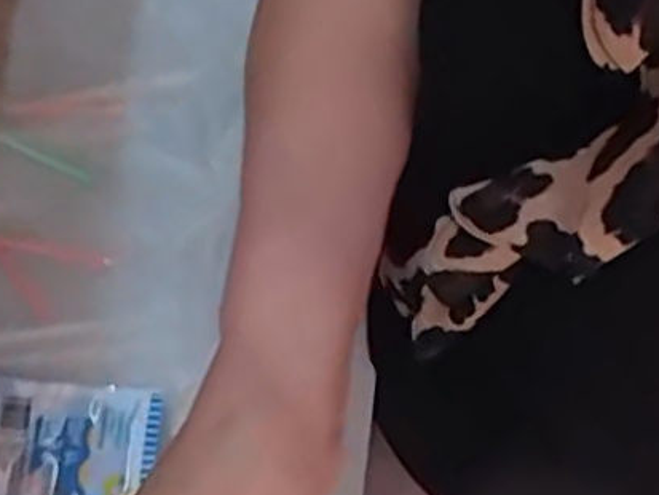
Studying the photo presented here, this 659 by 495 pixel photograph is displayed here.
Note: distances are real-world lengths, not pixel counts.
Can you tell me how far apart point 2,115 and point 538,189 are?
1.000ft

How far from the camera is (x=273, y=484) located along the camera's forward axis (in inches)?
10.01

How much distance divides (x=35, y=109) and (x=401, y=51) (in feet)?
0.753

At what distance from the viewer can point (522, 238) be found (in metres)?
0.304

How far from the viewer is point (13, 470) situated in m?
0.398

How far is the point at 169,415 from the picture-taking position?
16.13 inches

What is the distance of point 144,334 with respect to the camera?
42.9cm

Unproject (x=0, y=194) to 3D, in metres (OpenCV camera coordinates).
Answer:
(-0.173, -0.028, 0.458)

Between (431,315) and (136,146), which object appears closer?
(431,315)

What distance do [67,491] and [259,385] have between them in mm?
180

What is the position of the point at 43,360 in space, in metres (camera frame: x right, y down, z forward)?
(-0.139, 0.054, 0.420)

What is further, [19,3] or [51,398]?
[19,3]

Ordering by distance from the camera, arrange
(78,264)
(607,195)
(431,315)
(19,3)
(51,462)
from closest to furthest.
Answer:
(607,195), (431,315), (51,462), (78,264), (19,3)

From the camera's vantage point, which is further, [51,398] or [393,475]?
[393,475]

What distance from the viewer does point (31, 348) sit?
0.421m

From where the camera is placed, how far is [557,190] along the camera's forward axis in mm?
288

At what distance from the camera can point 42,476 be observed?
0.398m

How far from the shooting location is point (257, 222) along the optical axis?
12.63 inches

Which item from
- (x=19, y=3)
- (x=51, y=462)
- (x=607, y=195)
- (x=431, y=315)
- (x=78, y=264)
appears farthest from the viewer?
(x=19, y=3)

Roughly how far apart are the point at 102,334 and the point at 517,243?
8.50 inches

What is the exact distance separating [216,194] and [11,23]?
155 millimetres

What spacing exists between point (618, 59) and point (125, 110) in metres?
0.304

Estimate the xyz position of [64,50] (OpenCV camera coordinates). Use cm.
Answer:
(-14.6, -10.8, 49.1)
